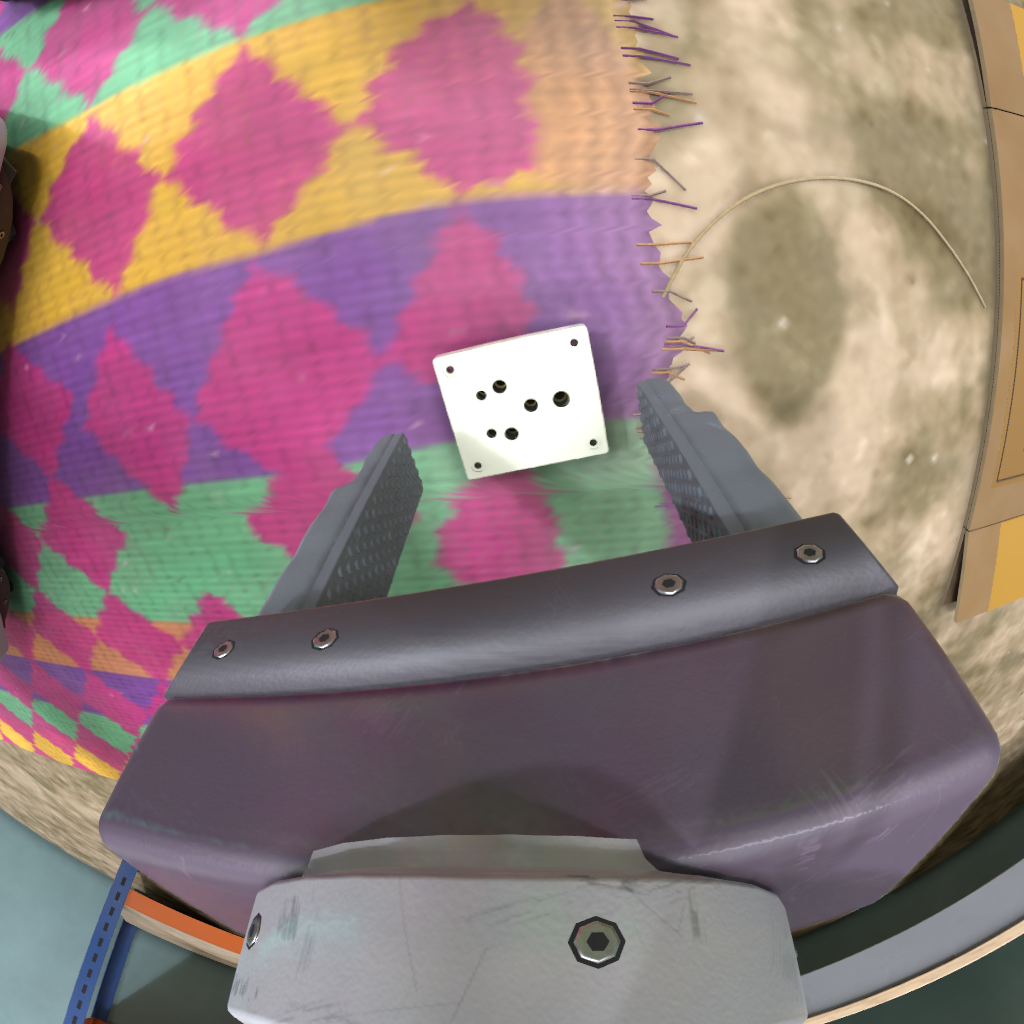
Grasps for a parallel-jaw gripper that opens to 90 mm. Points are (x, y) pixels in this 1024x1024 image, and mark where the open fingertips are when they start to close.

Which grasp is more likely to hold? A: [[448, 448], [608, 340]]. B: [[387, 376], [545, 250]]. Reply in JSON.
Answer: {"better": "A", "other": "slips"}

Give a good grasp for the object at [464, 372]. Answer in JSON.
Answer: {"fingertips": [[432, 411], [618, 371]]}

